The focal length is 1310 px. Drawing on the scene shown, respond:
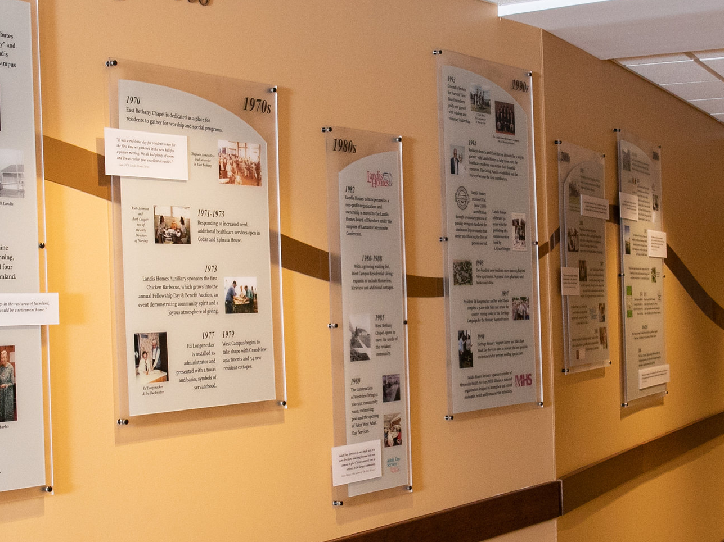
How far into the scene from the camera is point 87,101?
3288 mm

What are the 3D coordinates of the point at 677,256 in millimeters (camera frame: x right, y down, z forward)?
(1752, -77, 7300)

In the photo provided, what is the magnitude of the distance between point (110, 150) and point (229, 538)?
3.74 feet

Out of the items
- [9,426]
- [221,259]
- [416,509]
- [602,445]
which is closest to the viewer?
[9,426]

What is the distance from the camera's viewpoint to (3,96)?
3.05 m

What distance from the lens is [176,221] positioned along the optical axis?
3487 mm

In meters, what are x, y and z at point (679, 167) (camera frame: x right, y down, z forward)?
(1.77, -0.57, 7.35)

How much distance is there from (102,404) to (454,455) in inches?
65.8

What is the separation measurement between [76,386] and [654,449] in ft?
13.2

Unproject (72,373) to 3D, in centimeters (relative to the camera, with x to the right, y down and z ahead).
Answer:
(-71, 25, 320)

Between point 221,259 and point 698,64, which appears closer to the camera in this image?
point 221,259

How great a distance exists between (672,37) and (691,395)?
265 cm

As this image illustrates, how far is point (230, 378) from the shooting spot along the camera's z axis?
364 cm

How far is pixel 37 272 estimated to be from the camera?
10.2 ft

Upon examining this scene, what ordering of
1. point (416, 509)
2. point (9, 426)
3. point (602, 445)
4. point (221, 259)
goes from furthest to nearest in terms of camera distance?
point (602, 445) → point (416, 509) → point (221, 259) → point (9, 426)

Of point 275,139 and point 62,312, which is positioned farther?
point 275,139

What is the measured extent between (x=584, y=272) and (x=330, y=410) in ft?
6.41

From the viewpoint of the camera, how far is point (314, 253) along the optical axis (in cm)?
401

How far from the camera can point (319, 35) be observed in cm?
410

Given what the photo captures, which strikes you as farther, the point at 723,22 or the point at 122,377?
the point at 723,22

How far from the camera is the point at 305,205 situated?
3987 mm

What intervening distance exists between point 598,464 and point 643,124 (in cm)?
187

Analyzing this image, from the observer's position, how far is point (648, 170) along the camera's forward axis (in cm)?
665
